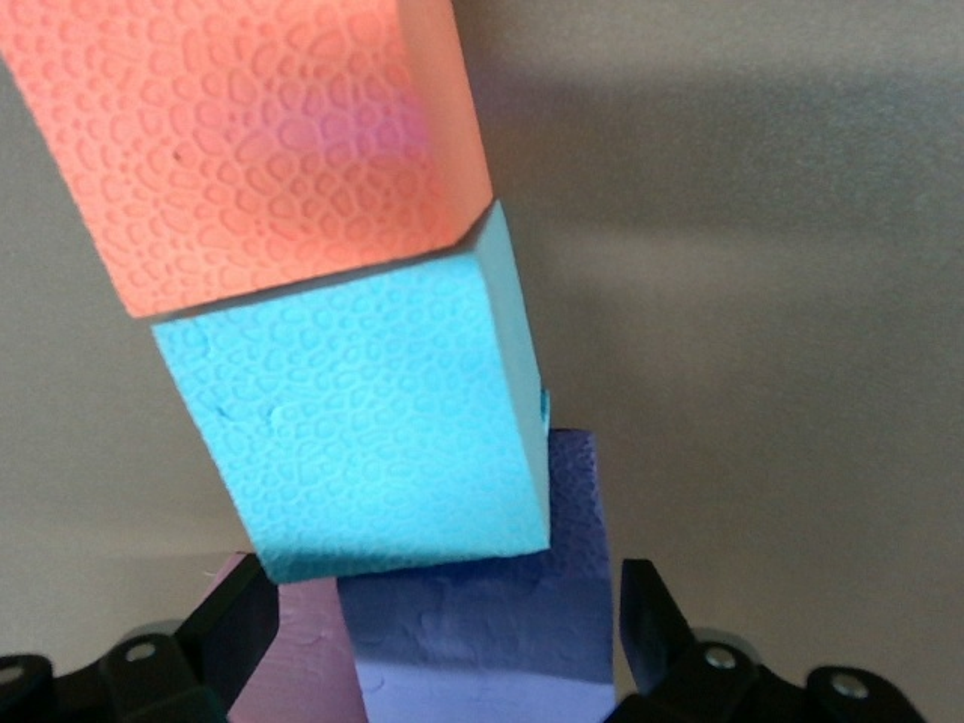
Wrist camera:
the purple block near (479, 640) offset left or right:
Right by 0.01 meters
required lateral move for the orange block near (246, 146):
Left
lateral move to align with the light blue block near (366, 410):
Left by 0.01 meters
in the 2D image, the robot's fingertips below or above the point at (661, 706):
Above
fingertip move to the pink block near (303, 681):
Left by 0.04 meters, down by 0.02 meters, back by 0.01 meters
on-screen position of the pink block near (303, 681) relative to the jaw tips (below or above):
Below
